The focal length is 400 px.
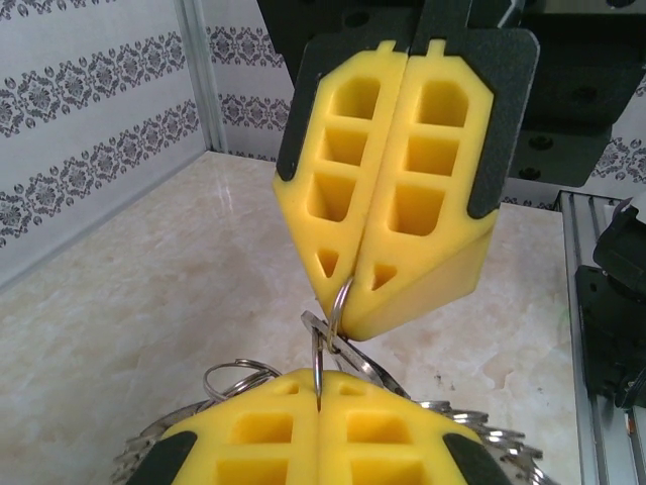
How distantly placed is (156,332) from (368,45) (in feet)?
1.515

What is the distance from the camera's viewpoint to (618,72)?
0.100m

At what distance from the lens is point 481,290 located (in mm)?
512

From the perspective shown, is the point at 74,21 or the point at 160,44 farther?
the point at 160,44

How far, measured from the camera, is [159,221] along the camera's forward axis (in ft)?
2.201

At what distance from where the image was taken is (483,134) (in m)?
0.080

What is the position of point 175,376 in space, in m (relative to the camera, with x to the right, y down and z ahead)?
(-0.153, 0.142, 0.429)

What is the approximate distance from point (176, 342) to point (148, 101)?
1.687 feet

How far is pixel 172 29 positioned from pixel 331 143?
833 mm

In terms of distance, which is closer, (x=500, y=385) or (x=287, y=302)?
(x=500, y=385)

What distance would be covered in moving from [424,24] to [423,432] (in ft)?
0.277

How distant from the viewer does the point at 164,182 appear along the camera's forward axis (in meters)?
0.796

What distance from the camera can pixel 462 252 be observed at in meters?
0.080

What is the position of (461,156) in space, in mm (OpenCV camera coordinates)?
(30, -18, 81)

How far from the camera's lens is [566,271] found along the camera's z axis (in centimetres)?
53.5

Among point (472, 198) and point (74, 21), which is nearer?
point (472, 198)

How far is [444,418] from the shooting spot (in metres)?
0.069

